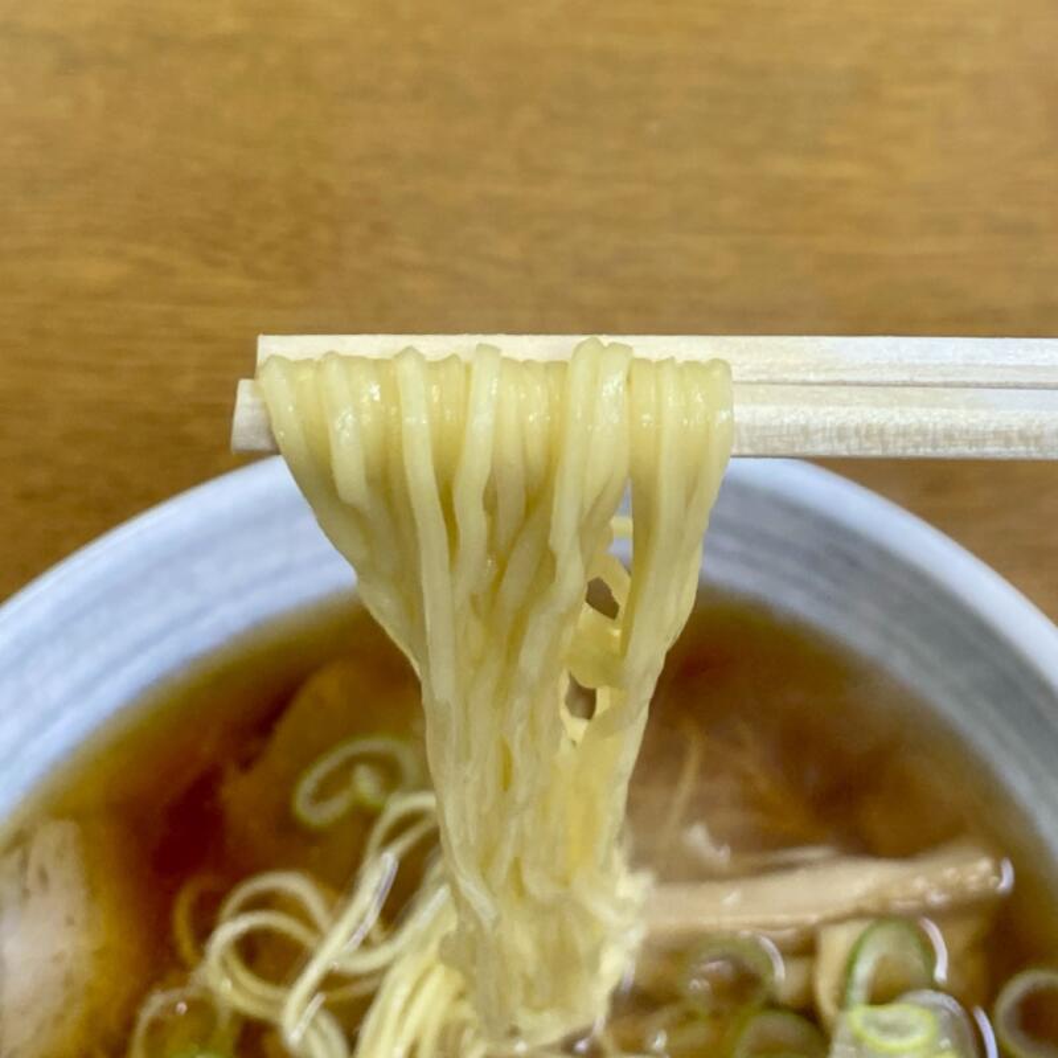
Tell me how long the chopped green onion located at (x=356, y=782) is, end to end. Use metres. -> It comes to about 0.020 metres.
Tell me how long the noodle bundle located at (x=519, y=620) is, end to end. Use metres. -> It comes to about 0.074 metres.
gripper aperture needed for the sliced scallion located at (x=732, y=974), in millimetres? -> Around 11 millimetres across.
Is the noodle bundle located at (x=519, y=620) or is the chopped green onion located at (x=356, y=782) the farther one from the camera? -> The chopped green onion.
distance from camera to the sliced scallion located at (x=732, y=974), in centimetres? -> The sliced scallion located at (x=732, y=974) sits about 26.8 centimetres away.
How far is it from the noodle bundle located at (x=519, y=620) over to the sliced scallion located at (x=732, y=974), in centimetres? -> I get 8.7 centimetres.
